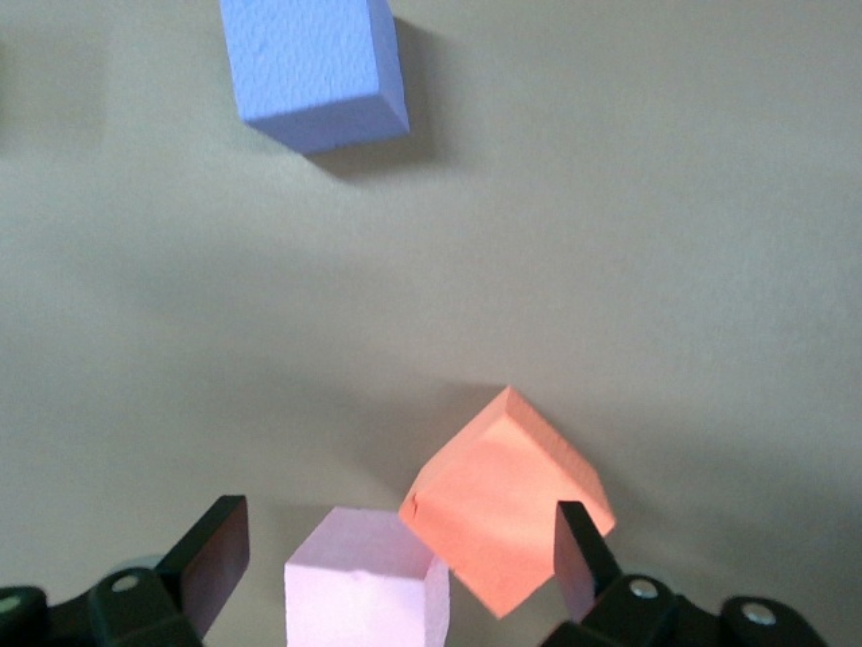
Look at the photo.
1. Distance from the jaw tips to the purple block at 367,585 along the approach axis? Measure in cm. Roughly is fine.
Roughly 5 centimetres ahead of the tips.
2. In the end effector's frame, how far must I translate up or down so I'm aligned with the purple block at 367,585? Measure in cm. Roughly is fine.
You'd move 5 centimetres down.
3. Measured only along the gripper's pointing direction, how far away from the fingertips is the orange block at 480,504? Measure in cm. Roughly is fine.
4 centimetres.
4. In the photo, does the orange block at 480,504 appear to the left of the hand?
no
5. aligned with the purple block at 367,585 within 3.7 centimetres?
no
